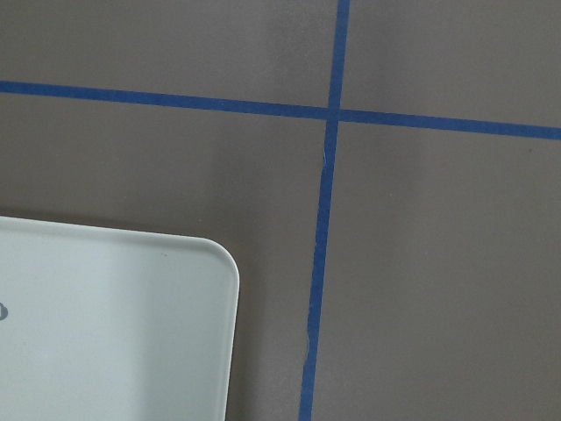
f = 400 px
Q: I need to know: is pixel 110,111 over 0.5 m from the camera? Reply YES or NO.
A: NO
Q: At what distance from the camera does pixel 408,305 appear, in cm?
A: about 33.1 cm
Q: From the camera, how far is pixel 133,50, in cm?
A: about 34.3 cm
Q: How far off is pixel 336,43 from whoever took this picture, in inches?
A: about 13.4 in
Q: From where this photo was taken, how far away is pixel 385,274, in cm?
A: about 33.2 cm
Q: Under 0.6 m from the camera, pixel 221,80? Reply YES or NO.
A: YES
